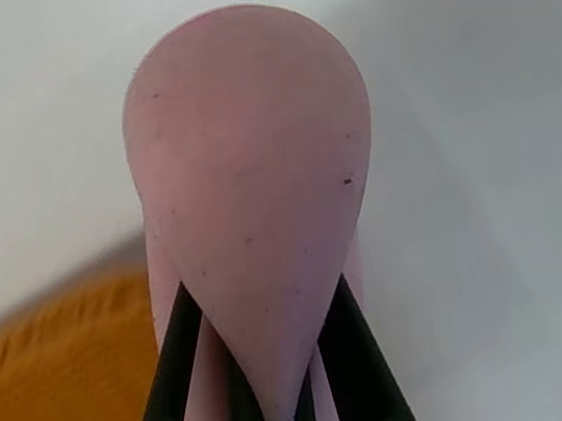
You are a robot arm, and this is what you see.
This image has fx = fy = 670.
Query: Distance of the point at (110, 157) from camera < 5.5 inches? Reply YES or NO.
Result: NO
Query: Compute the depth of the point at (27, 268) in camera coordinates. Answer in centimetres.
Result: 37.6 centimetres
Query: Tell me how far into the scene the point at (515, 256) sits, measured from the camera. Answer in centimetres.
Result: 34.0 centimetres
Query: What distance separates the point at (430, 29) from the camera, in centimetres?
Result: 30.9 centimetres
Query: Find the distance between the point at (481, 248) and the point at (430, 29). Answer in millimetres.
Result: 107 millimetres
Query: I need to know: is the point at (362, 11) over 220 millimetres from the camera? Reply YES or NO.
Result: YES
